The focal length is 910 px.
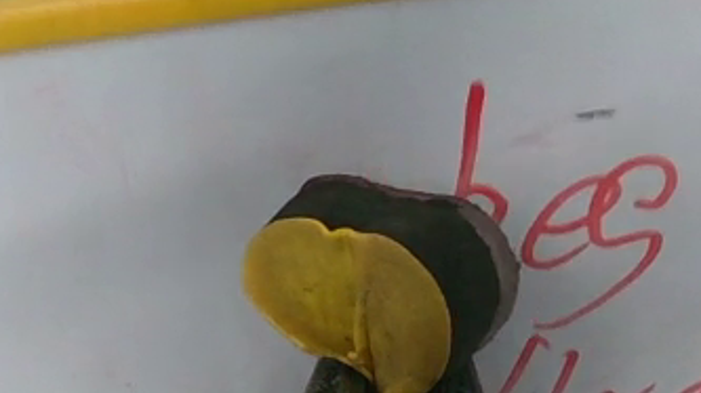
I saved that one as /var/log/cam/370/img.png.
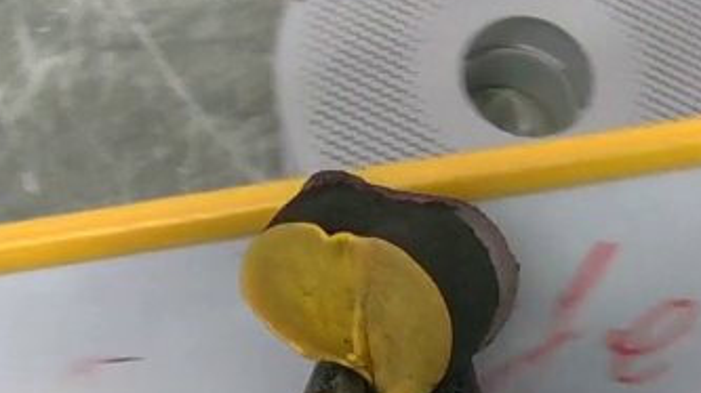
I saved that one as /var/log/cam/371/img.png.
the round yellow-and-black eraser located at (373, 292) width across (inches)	1.3
